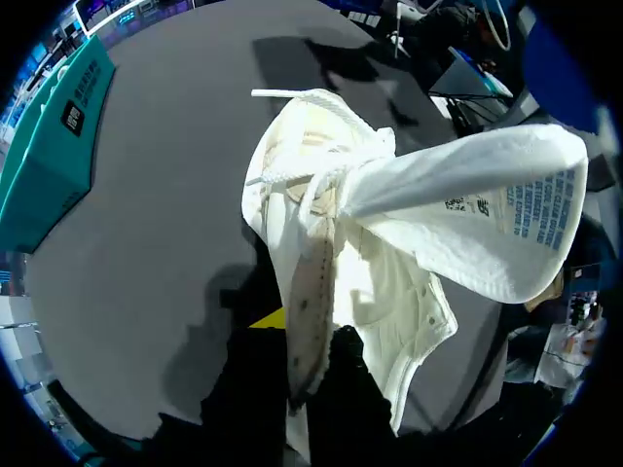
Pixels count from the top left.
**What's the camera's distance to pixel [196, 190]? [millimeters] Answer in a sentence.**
It's about 195 millimeters away.

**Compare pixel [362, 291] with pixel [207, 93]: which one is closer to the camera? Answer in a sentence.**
Pixel [362, 291] sits closer.

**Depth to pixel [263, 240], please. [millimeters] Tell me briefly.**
Approximately 193 millimeters.

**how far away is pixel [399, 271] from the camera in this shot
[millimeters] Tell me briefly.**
170 millimeters, roughly.

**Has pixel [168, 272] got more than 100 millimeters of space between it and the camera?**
yes

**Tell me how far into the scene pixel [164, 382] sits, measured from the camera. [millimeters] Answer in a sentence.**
That's 153 millimeters.

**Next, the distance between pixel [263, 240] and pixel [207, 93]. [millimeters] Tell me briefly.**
224 millimeters

